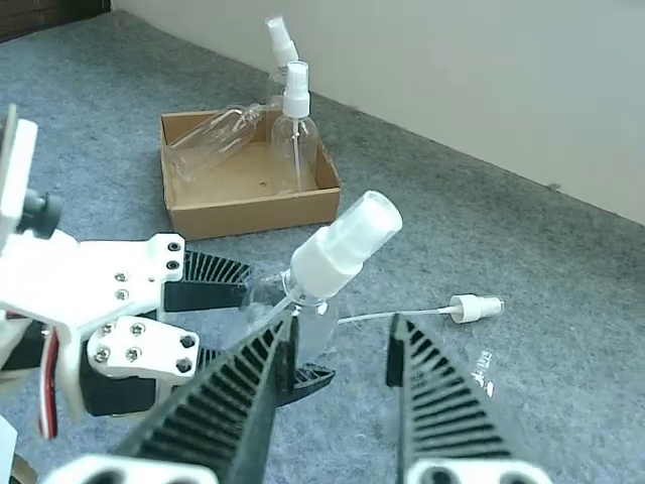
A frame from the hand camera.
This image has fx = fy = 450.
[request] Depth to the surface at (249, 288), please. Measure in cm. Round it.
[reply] 21cm.
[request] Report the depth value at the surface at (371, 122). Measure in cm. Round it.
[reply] 58cm.
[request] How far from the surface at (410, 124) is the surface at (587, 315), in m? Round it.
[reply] 0.30m.
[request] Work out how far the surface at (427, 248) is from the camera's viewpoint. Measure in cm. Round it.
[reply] 44cm.
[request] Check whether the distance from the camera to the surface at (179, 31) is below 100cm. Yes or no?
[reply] Yes.
